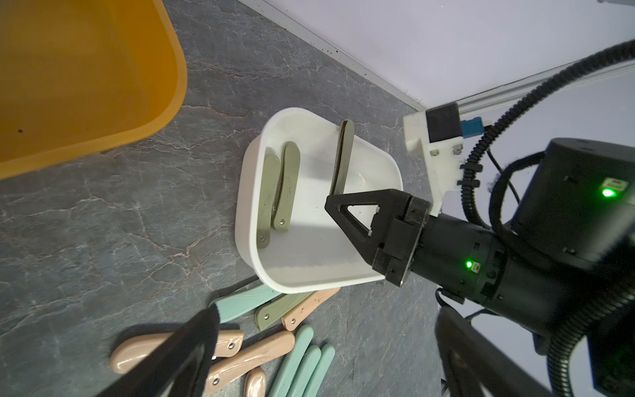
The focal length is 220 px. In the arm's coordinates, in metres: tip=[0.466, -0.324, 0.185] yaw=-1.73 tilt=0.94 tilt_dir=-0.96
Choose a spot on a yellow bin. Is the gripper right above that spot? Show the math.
Yellow bin: at (103, 86)
Going straight down, the gripper lands at: (200, 270)
Offset right in the picture ≈ -0.078 m
Offset up in the picture ≈ 0.137 m
Picture right, in the arm's axes = (cos(yaw), sin(yaw)) = (cos(-1.73), sin(-1.73)) = (-0.159, -0.987)
Picture up, in the arm's axes = (-sin(yaw), cos(yaw)) = (0.987, -0.159)
Move = offset right × picture right + offset up × picture up = -0.078 × (-0.159, -0.987) + 0.137 × (0.987, -0.159) = (0.148, 0.055) m
New position = tip + move = (0.466, -0.324) + (0.148, 0.055) = (0.614, -0.269) m
Distance to move = √(0.148² + 0.055²) = 0.158 m
Lined up (within 0.02 m)? 0.158 ≥ 0.02, so no
